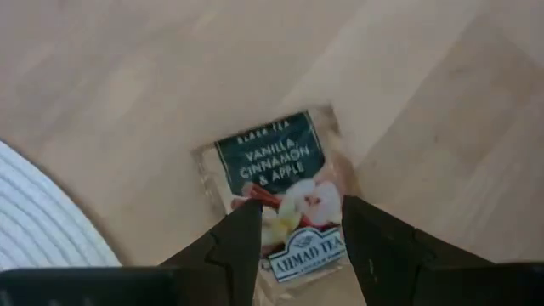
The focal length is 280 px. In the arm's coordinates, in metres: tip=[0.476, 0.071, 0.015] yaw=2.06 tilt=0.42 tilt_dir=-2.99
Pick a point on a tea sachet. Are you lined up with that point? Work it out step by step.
Tea sachet: at (285, 200)
Spot straight below the gripper: (296, 201)
Gap right in the image ≈ -0.004 m
Gap up in the image ≈ 0.001 m
Image right, in the arm's axes = (cos(yaw), sin(yaw)) = (cos(2.06), sin(2.06)) = (-0.470, 0.883)
Image up, in the arm's axes = (-sin(yaw), cos(yaw)) = (-0.883, -0.470)
Move = gap right · image right + gap up · image up = -0.004 · (-0.470, 0.883) + 0.001 · (-0.883, -0.470) = (0.001, -0.004) m
Goal = tip + move = (0.476, 0.071) + (0.001, -0.004) = (0.477, 0.067) m
Length of the move = √(0.001² + (-0.004)²) = 0.004 m
Lined up (within 0.02 m)? 0.004 < 0.02, so yes
